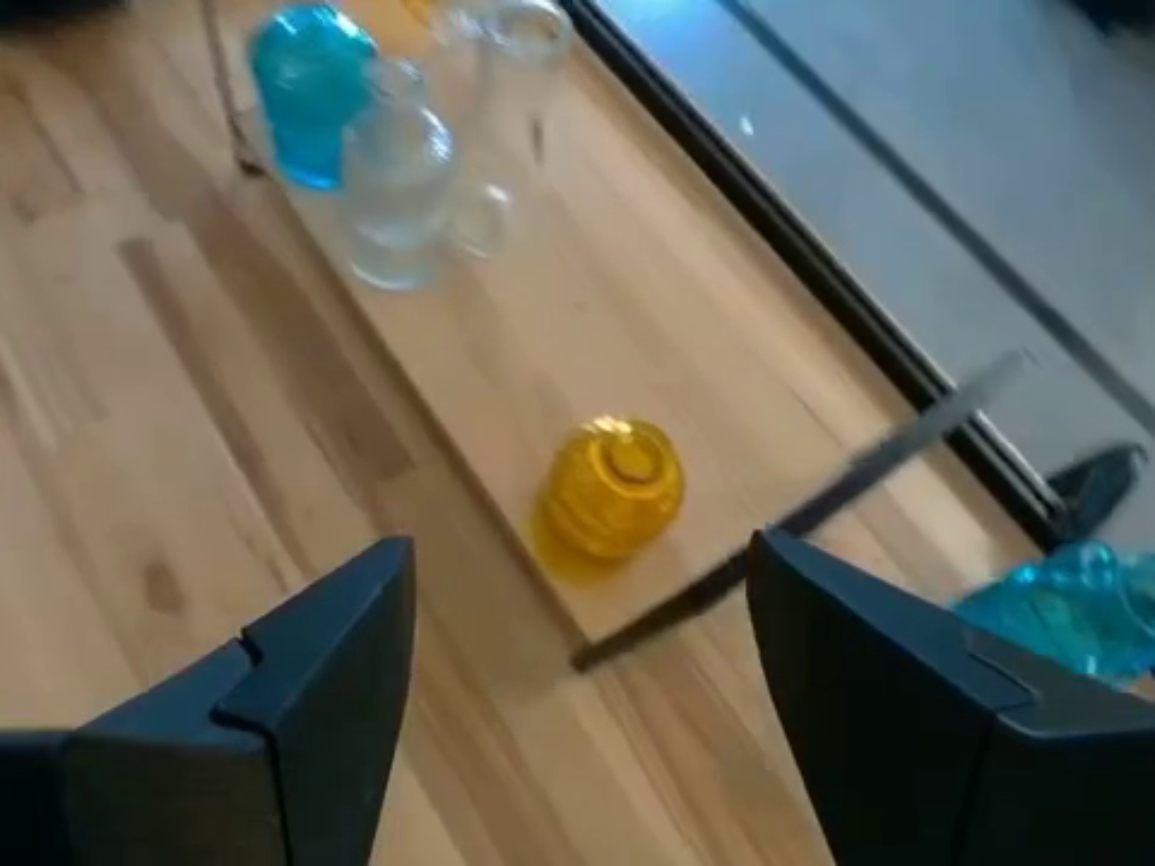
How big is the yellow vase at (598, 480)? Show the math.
Real size ≈ 6.1 cm
Opposite edges: (552, 464), (676, 509)
Size in pixels = √((676 - 552)² + (509 - 464)²) = 132 px
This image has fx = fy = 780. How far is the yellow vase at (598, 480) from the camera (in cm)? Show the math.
Distance = focal length × real size / size in pixels = 780 × 6.1 / 132 = 36.0 cm
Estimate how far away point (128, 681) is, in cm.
39.0
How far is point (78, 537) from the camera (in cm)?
41.6
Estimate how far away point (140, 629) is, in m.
0.40
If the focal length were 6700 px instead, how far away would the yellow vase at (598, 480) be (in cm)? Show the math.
Distance = focal length × real size / size in pixels = 6700 × 6.1 / 132 = 309.6 cm
